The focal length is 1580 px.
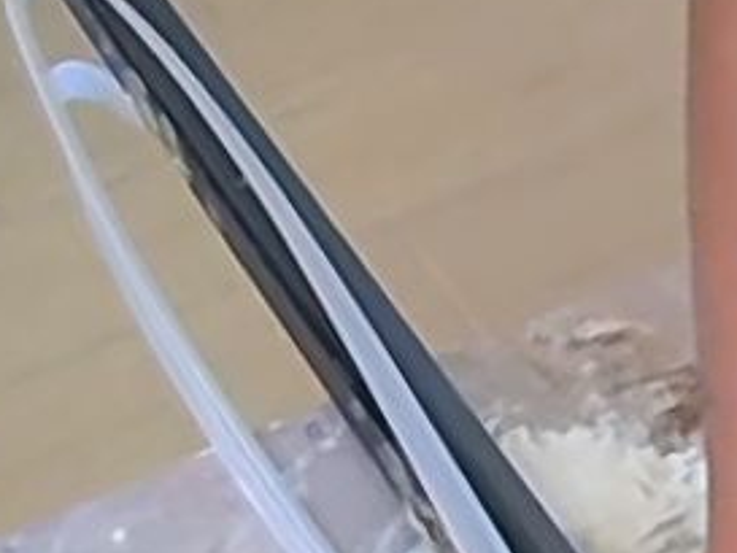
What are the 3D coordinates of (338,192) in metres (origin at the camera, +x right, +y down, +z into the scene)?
(-0.029, -0.081, 1.531)

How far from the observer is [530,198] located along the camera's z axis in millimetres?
1495

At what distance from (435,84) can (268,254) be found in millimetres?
993

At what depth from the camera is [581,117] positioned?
1570 millimetres

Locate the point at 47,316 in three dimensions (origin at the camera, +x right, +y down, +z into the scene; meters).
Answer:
(-0.294, 0.037, 1.440)

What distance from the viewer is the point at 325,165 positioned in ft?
5.106

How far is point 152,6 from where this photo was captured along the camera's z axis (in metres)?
0.753

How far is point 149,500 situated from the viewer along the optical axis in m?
0.612

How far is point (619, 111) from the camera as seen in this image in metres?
1.565

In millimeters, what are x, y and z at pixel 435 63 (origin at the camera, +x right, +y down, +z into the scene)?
(69, -221, 1639)

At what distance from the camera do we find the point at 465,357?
2.154ft

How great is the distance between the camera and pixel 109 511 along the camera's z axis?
2.002 feet

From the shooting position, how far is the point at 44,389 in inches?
54.45
